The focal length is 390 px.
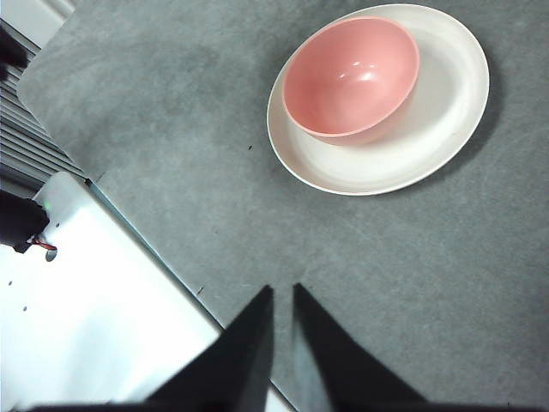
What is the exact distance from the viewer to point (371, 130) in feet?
1.03

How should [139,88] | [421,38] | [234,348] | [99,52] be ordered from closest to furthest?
[234,348]
[421,38]
[139,88]
[99,52]

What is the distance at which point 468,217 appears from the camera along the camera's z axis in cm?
30.9

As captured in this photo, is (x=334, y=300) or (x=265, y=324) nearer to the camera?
(x=265, y=324)

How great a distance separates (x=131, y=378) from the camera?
14.79 inches

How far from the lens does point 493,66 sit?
347 millimetres

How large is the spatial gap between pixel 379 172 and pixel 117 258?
0.984ft

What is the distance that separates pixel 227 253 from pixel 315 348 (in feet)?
1.00

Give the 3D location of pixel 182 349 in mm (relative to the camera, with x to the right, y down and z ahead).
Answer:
(-93, 136, 365)

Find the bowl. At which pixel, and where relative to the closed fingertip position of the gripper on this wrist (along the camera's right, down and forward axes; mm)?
(352, 78), offset (69, -155, 262)

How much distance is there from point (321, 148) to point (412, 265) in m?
0.14

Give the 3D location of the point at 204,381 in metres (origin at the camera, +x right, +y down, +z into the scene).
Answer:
(-0.014, 0.033, 0.072)

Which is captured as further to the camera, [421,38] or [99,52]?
[99,52]

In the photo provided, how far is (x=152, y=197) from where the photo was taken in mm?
445

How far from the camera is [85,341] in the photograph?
0.41 metres

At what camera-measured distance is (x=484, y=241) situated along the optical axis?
298 millimetres

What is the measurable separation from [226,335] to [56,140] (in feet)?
1.87

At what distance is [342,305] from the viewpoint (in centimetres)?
32.3
